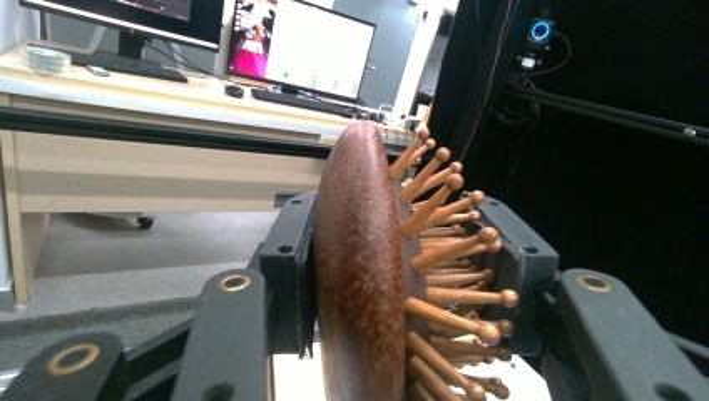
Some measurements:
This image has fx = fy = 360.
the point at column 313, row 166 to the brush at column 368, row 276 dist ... 143.6 cm
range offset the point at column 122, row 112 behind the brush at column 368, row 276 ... 95.9 cm
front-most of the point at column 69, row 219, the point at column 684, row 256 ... The point at column 684, row 256
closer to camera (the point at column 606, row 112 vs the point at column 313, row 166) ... The point at column 606, row 112
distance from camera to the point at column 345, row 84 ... 174.4 cm
